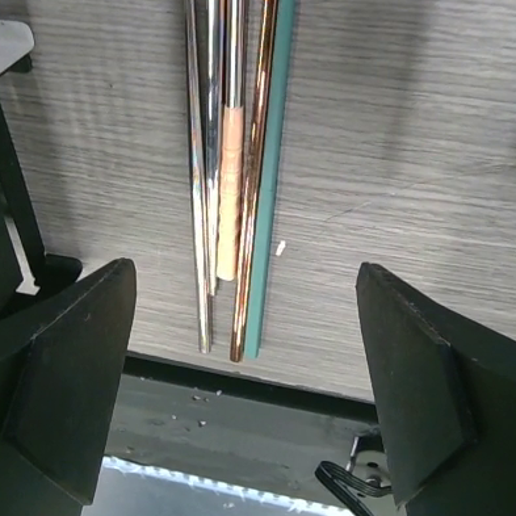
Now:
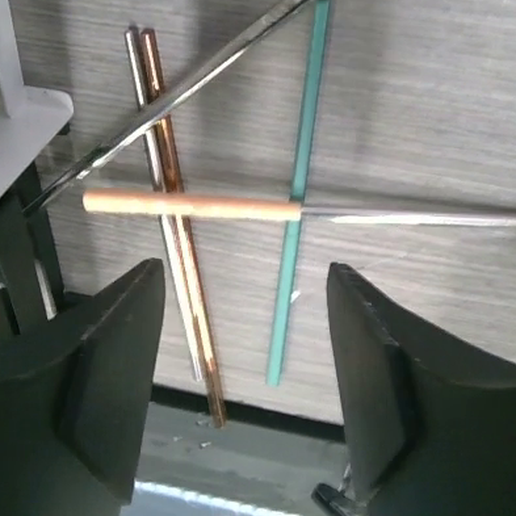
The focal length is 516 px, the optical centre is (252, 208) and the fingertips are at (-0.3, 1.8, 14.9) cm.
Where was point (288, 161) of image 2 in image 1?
[259, 84]
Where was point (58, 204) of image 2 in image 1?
[28, 153]
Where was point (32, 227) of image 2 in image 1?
[2, 180]
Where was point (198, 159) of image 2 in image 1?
[167, 91]
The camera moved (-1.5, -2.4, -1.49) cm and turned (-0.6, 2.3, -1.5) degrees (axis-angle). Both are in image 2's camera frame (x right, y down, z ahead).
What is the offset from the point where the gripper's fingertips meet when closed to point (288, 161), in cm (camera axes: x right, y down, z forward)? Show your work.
In image 1: (259, 84)
Lens distortion: small
With the camera's turn undone = (259, 84) rotated by (0.6, -2.3, 1.5) degrees = (242, 78)
Parallax in y = 78 − 161 = -83 px
Pixels from centre = 78 − 208 = -130 px
Depth = (focal length × move down − pixels from centre × move ahead) / parallax = (516 × (-2.4) − (-130) × (-1.49)) / (-83) = (-1238.4 − 193.7) / (-83) = -1432.1 / (-83) = 17.3 cm
Right of the camera = (x − centre x) × depth / focal length = (288 − 252) × 17.3 / 516 = 1.2 cm
Down from the camera = (y − centre y) × depth / focal length = (161 − 208) × 17.3 / 516 = -1.6 cm
From the fingertips = (right, down, depth) − fingertips = (1.2, -1.6, 17.3) − (-0.3, 1.8, 14.9) = (1.5, -3.4, 2.4) cm
Is that point where the fingertips would close? no
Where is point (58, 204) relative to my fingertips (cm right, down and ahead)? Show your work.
In image 1: (28, 153)
Lens distortion: small
With the camera's turn undone = (28, 153) rotated by (0.6, -2.3, 1.5) degrees = (4, 140)
Parallax in y = 140 − 204 = -64 px
Pixels from centre = 140 − 208 = -68 px
Depth = (focal length × move down − pixels from centre × move ahead) / parallax = (516 × (-2.4) − (-68) × (-1.49)) / (-64) = (-1238.4 − 101.32) / (-64) = -1339.72 / (-64) = 20.9 cm
Right of the camera = (x − centre x) × depth / focal length = (58 − 252) × 20.9 / 516 = -7.9 cm
Down from the camera = (y − centre y) × depth / focal length = (204 − 208) × 20.9 / 516 = -0.2 cm
From the fingertips = (right, down, depth) − fingertips = (-7.9, -0.2, 20.9) − (-0.3, 1.8, 14.9) = (-7.6, -2.0, 6.0) cm
Is that point where the fingertips would close? no
